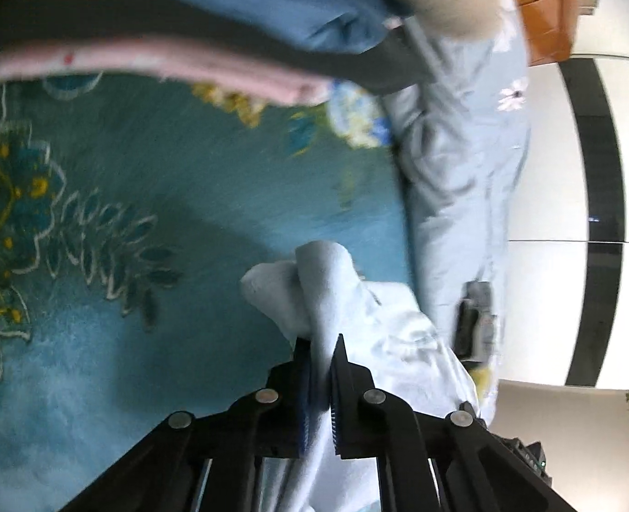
1. Looking at this photo, what's the depth of pixel <368, 131>?
346mm
2. How far is pixel <368, 383> to pixel <368, 131>?
338mm
3. 200mm: is pixel <294, 312> farther than that from the camera? Write 1 for yes and 0 for no.
0
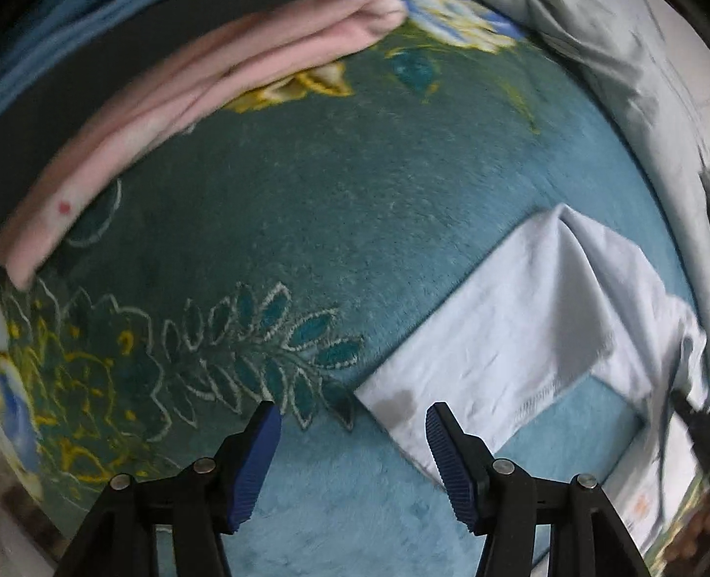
4. Looking at this photo, what's the depth of pixel <570, 123>?
172mm
5. How far is pixel <241, 504> to pixel <467, 129>?
204mm
6. 30mm: is pixel <241, 504> farther than that from the camera? Write 1 for yes and 0 for no.
1
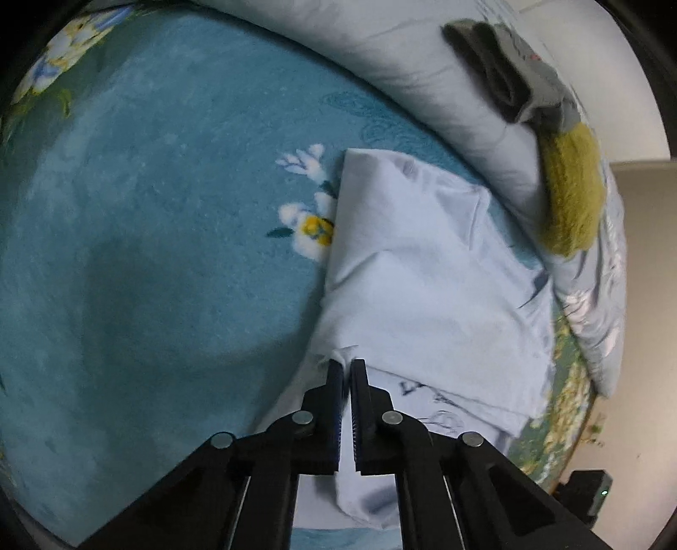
7. Looking at this photo, what's the depth of pixel <383, 364>?
152mm
8. How far is pixel <236, 380> to pixel <431, 340>?
130mm
9. 80mm: is pixel <236, 380> farther than that from the camera? Write 1 for yes and 0 for no.
1
